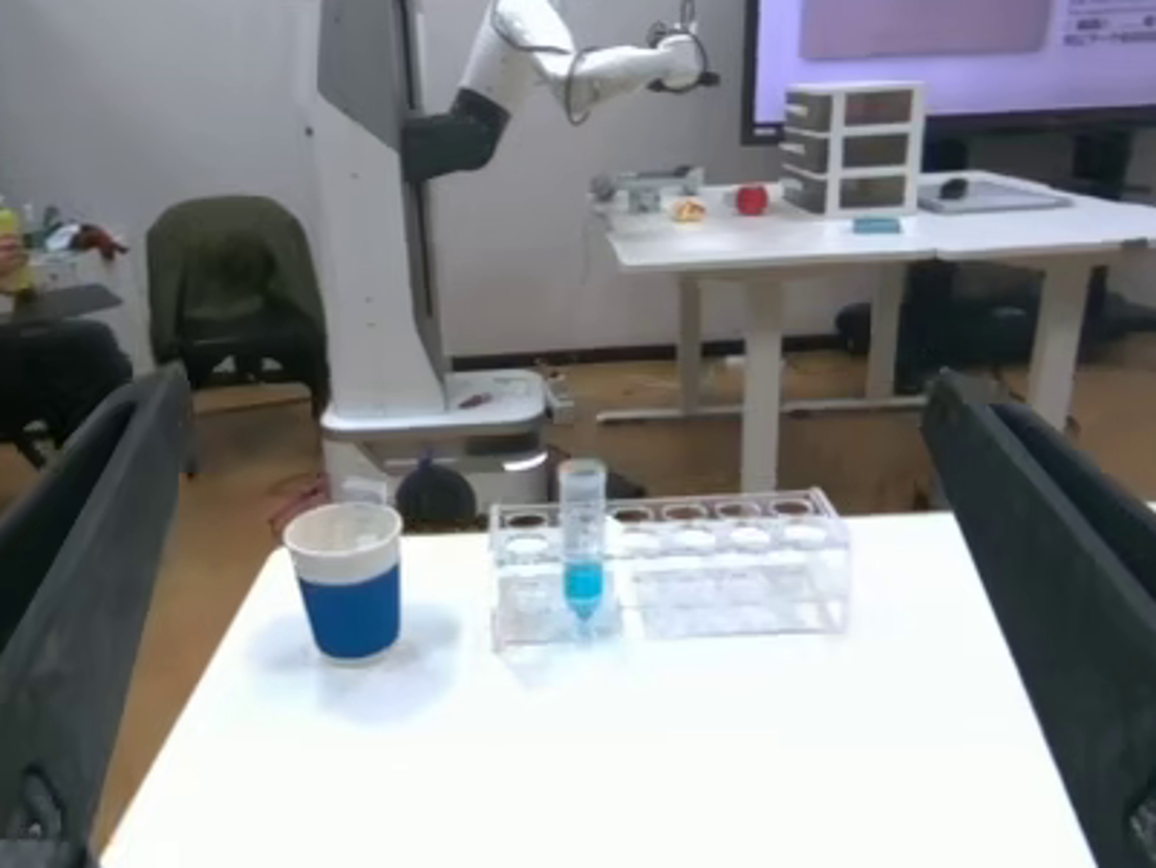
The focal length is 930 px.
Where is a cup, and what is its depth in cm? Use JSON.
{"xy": [344, 537], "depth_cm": 62.6}
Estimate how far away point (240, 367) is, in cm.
323.9
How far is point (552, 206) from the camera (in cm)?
352.2
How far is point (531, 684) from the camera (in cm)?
59.4
